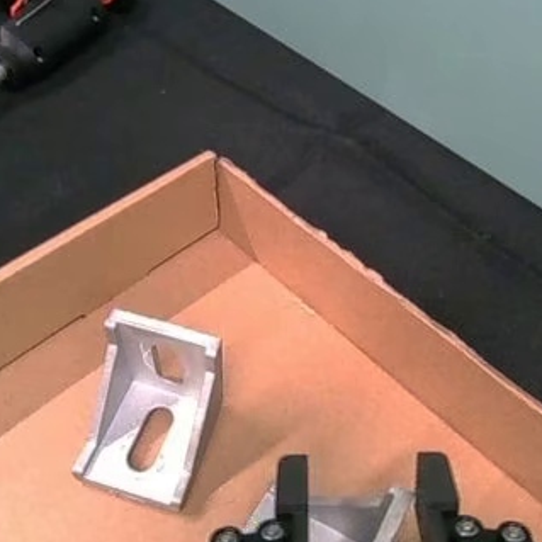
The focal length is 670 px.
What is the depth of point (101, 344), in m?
0.241
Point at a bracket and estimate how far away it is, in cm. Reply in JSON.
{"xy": [135, 388], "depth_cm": 22.2}
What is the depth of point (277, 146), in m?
0.316
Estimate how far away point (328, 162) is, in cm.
31.2
